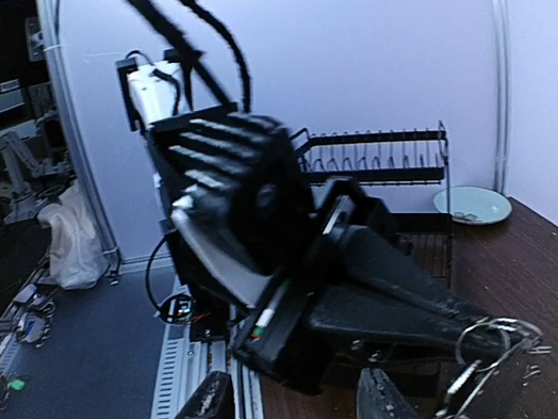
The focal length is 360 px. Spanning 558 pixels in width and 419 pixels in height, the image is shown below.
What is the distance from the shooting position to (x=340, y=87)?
73.6cm

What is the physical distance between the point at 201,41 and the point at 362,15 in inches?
13.39

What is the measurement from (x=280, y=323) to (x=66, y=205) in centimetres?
83.7

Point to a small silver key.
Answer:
[464,384]

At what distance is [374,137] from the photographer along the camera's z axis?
65.6 centimetres

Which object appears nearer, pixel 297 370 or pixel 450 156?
pixel 297 370

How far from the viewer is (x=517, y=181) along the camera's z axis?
795 millimetres

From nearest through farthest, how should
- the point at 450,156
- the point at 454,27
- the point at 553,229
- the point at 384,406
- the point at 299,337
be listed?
the point at 384,406 < the point at 299,337 < the point at 553,229 < the point at 454,27 < the point at 450,156

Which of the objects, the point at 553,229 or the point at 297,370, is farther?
the point at 553,229

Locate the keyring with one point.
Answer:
[489,338]

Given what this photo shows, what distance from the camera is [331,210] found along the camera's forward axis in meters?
0.171

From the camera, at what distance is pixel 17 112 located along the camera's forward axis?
4.532m

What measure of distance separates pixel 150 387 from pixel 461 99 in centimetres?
88.9

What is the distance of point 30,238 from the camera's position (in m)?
2.825

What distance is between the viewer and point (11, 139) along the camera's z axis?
107.0 cm

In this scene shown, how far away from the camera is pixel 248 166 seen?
93 mm

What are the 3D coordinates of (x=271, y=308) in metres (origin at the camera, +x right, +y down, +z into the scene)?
(-0.003, 0.042, 0.148)

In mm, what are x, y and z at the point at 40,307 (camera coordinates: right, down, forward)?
(-541, 227, 682)

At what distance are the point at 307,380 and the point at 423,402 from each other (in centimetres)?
34.1
